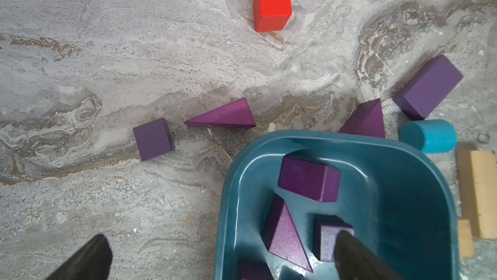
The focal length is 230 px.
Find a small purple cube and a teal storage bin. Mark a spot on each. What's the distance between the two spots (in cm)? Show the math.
Small purple cube: pixel (154, 142), depth: about 20.5 cm
Teal storage bin: pixel (395, 198), depth: about 19.5 cm
Gap in the image plane: about 21.4 cm
Depth gap = 20.5 - 19.5 = 1.0 cm
Straight-line distance = sqrt(gap in the image plane^2 + depth gap^2) = sqrt(21.4^2 + 1.0^2) = 21.4 cm
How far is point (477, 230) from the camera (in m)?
0.209
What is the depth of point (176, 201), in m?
0.214
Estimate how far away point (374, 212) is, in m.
0.213
